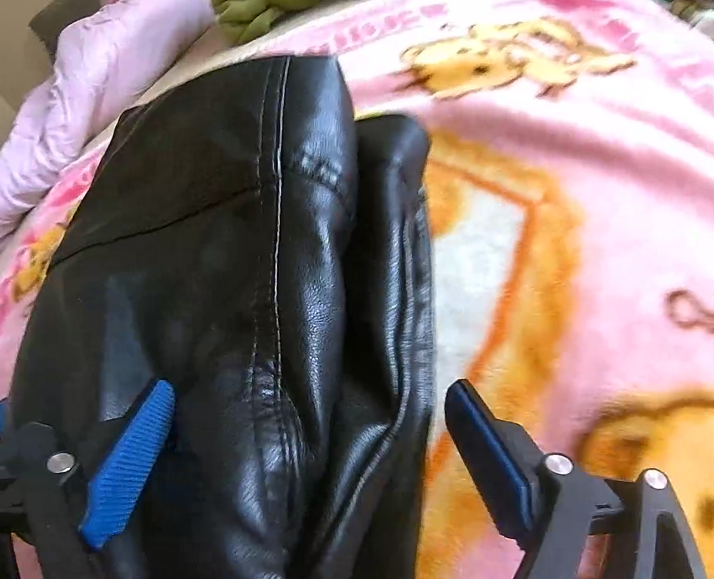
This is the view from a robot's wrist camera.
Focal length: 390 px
Question: Could you estimate how far point (x=511, y=445) is from the camera? I need it in mm.
Answer: Around 80 millimetres.

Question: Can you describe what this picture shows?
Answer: A folded black leather-like garment lies on a pink blanket with yellow cartoon animals, with the open jaws of a gripper in front of it.

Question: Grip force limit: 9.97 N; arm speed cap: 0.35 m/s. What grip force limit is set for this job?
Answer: The grip force limit is 9.97 N.

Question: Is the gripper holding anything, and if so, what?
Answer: No, its jaws are open

Question: Which is the far one, the blanket @ (x=595, y=153) or point (x=225, y=193)?
Answer: The blanket @ (x=595, y=153).

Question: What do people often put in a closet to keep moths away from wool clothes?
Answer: Cedar blocks or mothballs

